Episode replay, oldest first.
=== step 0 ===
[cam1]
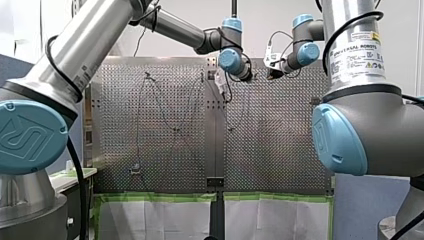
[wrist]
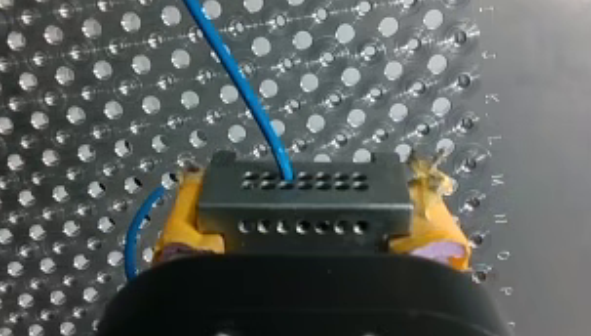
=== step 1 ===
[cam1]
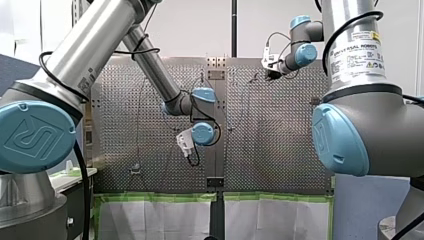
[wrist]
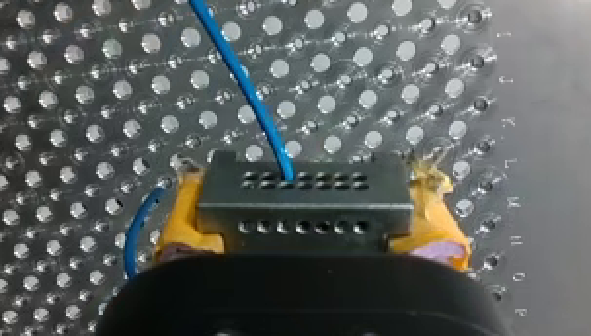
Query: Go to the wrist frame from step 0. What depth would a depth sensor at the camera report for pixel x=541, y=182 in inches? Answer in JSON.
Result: {"estimate_in": 11.1}
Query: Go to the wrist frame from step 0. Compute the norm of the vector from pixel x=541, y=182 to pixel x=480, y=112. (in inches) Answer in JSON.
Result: {"estimate_in": 1.8}
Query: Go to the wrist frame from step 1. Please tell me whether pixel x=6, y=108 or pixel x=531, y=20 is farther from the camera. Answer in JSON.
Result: {"estimate": "pixel x=6, y=108"}
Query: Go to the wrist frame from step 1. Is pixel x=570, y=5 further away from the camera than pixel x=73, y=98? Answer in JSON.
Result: {"estimate": false}
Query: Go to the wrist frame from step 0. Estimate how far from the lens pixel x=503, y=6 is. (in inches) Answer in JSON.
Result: {"estimate_in": 10.2}
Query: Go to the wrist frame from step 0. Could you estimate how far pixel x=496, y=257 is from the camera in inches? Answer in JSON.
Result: {"estimate_in": 11.7}
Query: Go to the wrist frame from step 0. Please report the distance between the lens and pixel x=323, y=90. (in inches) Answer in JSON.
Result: {"estimate_in": 11.1}
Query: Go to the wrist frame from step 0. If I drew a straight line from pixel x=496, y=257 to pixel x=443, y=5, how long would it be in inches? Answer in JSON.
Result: {"estimate_in": 5.1}
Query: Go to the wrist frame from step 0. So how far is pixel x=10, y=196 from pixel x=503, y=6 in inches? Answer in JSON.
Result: {"estimate_in": 10.6}
